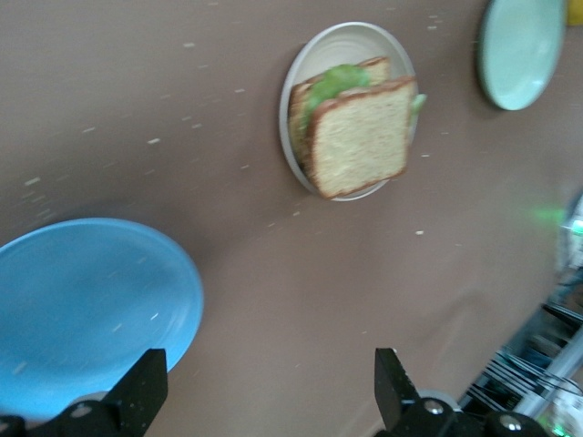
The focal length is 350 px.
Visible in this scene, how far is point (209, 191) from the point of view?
373 mm

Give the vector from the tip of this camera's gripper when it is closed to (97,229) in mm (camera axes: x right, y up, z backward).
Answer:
(-168, 56, -152)

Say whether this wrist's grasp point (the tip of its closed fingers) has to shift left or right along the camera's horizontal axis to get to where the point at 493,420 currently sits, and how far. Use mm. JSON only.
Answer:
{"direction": "right", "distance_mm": 65}

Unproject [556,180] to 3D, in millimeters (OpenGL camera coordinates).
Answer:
(583, 93, -779)

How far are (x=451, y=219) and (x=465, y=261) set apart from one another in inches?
4.63

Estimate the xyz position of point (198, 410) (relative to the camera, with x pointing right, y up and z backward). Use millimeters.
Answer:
(-123, -239, -446)

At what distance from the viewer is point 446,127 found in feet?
1.764

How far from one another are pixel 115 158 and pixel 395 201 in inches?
14.86

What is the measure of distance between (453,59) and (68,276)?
55.0 centimetres

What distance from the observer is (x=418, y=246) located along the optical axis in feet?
1.922

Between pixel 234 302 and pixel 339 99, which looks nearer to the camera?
pixel 339 99

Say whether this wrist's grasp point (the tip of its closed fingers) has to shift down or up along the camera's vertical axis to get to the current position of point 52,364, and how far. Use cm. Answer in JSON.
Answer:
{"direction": "down", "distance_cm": 7.3}

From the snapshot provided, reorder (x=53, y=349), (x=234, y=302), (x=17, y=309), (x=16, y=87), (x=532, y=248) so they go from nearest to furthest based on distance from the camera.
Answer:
1. (x=16, y=87)
2. (x=17, y=309)
3. (x=53, y=349)
4. (x=234, y=302)
5. (x=532, y=248)

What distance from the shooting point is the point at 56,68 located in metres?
0.278

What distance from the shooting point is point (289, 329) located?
1.598ft

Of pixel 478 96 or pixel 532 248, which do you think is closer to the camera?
pixel 478 96

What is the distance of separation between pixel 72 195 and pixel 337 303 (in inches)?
14.43

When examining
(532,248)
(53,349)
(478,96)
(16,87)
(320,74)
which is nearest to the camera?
(16,87)

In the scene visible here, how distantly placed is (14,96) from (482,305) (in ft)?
2.765

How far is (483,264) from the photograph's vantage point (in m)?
0.714

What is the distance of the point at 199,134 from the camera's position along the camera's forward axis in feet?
1.150

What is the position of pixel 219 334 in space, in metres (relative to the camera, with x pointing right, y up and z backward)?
(-0.091, -0.137, -0.431)

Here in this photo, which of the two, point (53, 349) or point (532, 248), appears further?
point (532, 248)

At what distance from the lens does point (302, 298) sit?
484 mm

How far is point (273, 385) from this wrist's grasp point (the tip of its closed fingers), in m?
0.381

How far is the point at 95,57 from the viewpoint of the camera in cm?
28.9

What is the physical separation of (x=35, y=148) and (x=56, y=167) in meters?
0.020
